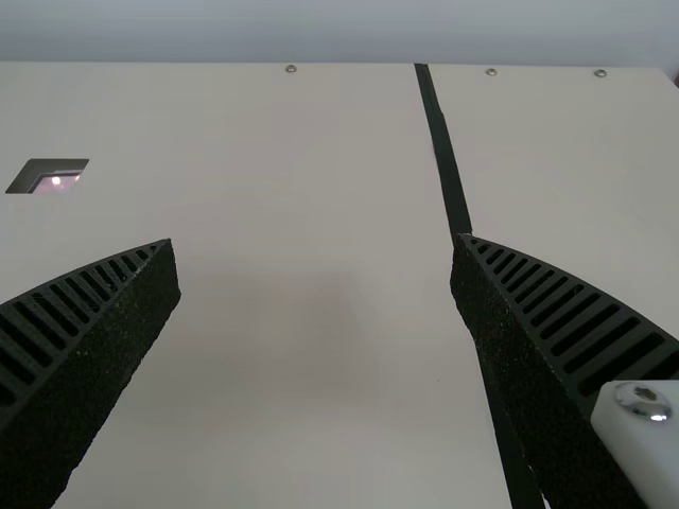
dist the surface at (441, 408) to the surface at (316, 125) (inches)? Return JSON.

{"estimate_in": 12.5}

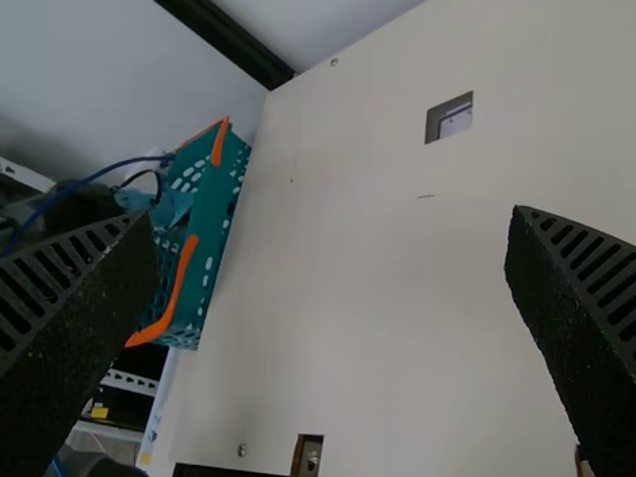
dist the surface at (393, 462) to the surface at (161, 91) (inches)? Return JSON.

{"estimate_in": 34.9}

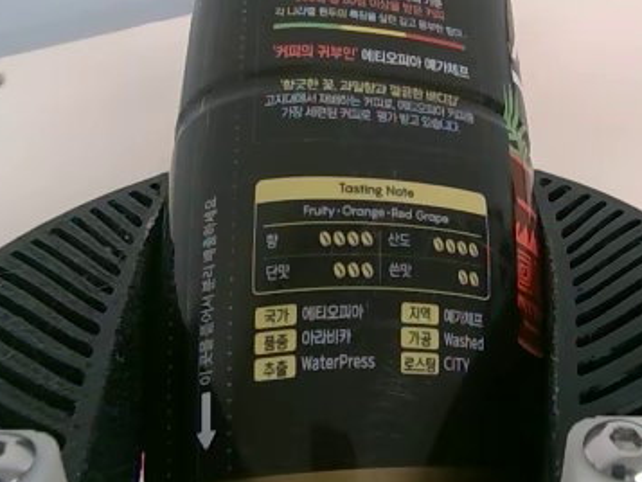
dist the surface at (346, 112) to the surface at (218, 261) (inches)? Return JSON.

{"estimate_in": 1.0}

